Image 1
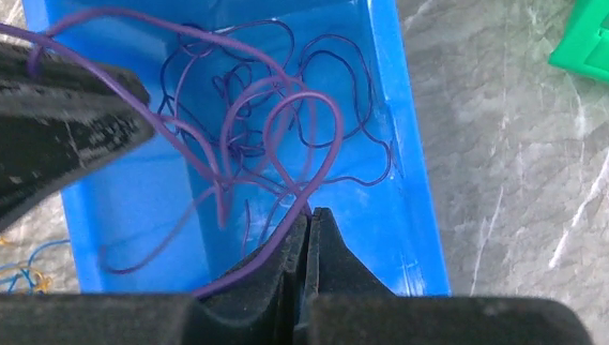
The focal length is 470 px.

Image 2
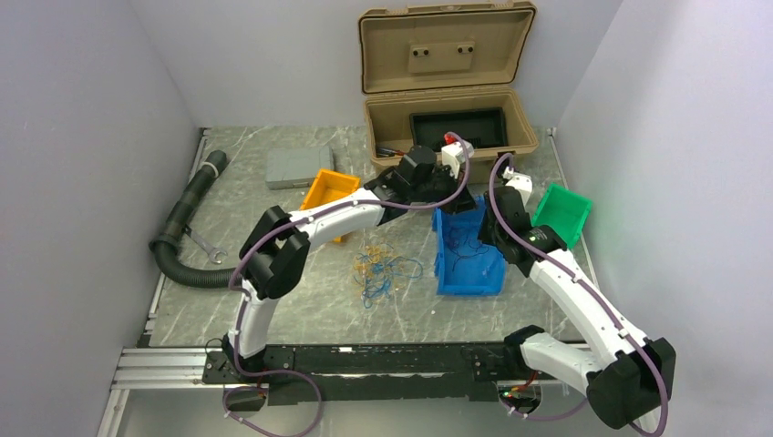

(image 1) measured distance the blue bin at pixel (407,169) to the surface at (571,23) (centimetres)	15
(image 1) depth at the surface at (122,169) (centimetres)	23
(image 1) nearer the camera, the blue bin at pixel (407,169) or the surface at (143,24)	blue bin at pixel (407,169)
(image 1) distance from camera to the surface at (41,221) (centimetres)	33
